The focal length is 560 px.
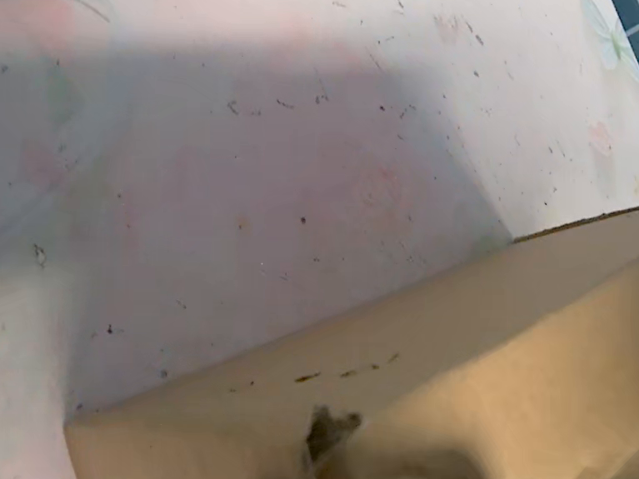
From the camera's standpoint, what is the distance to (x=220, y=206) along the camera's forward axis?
10.56 inches

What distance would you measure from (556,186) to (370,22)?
0.651 feet

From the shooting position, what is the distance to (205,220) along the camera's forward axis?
0.862 ft

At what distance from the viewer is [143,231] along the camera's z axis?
24.7 centimetres

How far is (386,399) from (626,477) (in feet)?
0.23

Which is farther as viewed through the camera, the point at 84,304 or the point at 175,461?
the point at 84,304

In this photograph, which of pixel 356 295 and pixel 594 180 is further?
pixel 594 180

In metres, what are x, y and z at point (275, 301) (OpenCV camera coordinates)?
(-0.020, 0.027, 0.272)

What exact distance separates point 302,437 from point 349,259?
0.21 m

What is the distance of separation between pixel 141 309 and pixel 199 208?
4.9 cm

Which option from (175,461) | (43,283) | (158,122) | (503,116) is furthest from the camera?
(503,116)

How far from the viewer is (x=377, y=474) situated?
0.09 m

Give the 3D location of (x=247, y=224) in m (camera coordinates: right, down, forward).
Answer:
(-0.033, -0.007, 0.273)

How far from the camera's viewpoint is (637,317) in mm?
143

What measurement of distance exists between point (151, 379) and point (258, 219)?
0.08 metres

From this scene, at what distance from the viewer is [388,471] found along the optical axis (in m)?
0.09

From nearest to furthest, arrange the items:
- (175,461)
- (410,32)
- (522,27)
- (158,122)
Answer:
(175,461) < (158,122) < (410,32) < (522,27)

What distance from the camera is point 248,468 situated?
101mm

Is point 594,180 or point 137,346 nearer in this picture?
point 137,346

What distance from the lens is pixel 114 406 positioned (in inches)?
8.80

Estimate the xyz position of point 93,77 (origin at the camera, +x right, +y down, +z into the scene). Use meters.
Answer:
(-0.096, -0.066, 0.250)

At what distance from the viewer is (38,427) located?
0.698ft

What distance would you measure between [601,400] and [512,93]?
13.52 inches
